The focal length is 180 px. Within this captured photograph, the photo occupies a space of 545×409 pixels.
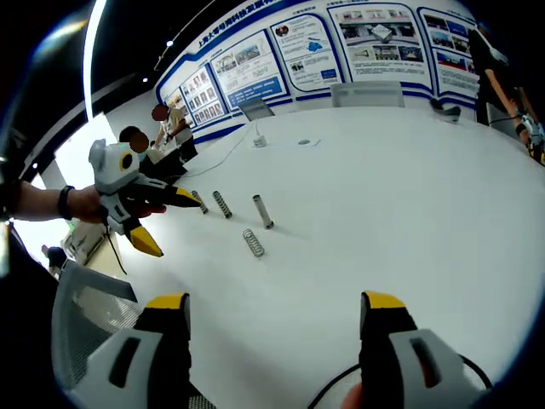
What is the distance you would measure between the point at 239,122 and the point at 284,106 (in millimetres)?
932

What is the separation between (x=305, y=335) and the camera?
0.463ft

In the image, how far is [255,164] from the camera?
1.630 ft

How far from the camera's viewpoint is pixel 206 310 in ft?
0.627

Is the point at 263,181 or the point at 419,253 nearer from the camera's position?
the point at 419,253

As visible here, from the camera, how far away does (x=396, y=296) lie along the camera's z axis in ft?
0.447

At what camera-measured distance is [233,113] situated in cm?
263.7

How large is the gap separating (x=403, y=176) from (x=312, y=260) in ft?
0.771

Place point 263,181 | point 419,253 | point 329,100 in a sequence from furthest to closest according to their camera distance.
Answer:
point 329,100 > point 263,181 > point 419,253

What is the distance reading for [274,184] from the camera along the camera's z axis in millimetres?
375

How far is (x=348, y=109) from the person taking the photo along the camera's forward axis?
2.528ft

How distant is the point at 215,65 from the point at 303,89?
155.9 cm

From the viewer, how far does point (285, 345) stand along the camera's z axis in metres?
0.138

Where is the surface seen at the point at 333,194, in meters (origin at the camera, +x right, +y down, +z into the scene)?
(0.097, -0.028, 0.290)

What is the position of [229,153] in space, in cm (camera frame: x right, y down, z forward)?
(-18.9, -23.3, 68.4)

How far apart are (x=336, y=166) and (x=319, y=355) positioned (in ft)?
1.117

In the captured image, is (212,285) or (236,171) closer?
(212,285)
